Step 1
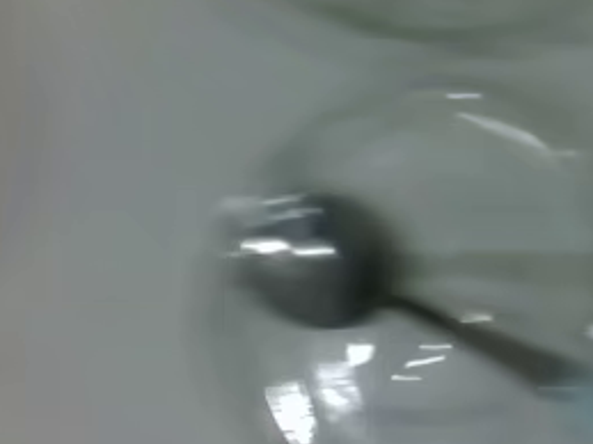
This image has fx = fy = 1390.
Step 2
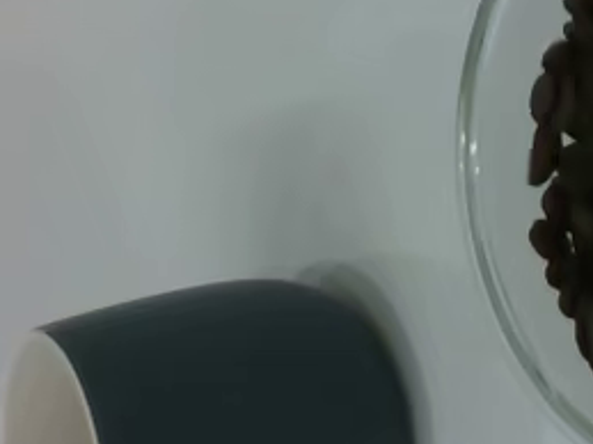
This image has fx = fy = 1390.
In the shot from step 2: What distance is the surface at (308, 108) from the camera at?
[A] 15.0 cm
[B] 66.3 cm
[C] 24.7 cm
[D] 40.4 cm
D
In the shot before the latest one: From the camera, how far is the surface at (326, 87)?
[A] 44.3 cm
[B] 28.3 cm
B
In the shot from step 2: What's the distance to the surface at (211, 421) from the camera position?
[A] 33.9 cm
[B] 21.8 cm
A
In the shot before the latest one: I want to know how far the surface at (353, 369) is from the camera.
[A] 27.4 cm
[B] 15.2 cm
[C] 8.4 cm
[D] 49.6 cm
A
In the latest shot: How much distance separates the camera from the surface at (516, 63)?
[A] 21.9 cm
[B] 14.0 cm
A
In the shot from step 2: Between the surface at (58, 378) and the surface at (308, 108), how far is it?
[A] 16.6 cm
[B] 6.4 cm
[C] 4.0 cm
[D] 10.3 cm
D
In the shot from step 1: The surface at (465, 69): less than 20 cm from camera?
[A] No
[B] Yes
A
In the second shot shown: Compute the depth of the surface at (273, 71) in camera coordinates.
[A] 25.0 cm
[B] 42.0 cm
B
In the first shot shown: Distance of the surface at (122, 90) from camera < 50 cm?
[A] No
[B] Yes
B
